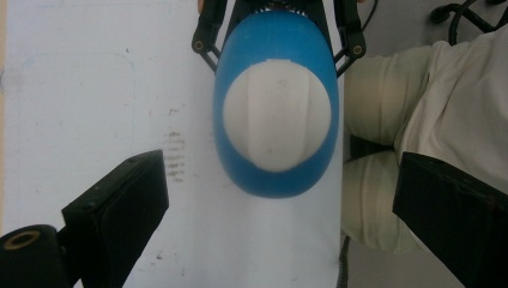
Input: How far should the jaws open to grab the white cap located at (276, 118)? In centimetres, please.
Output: 3.4 cm
